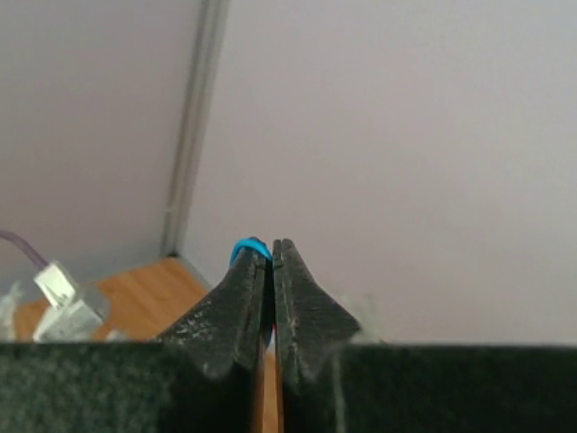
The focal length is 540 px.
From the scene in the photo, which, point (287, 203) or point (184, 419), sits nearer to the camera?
point (184, 419)

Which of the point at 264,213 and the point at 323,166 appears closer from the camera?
the point at 323,166

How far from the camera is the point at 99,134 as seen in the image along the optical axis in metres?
0.857

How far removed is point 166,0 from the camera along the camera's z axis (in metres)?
0.817

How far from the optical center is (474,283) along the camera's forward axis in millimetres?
665

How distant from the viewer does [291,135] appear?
82.7 cm

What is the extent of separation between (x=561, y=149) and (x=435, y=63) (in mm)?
172

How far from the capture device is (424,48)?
0.639 m

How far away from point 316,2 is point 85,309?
0.533 meters

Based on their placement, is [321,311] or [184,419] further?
[321,311]

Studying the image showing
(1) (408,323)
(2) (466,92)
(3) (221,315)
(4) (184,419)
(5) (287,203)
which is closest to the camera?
(4) (184,419)

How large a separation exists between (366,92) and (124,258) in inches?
22.92

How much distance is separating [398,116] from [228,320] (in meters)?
0.633

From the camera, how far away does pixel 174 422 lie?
35 millimetres

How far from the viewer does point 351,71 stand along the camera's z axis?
0.722 metres

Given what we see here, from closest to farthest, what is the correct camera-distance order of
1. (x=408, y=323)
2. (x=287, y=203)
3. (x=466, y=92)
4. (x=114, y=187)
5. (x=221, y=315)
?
(x=221, y=315), (x=466, y=92), (x=408, y=323), (x=287, y=203), (x=114, y=187)

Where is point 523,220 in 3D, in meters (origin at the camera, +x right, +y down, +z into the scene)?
(0.260, 0.004, 0.606)

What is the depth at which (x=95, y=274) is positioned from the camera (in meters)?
1.005

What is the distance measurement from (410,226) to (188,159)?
46.9 centimetres

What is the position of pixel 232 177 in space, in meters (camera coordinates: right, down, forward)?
(-0.098, -0.069, 0.949)

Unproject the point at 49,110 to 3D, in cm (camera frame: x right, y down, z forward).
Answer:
(-35.2, -15.6, 77.6)

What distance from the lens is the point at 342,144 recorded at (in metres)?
0.759

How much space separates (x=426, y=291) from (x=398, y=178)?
15.1 centimetres
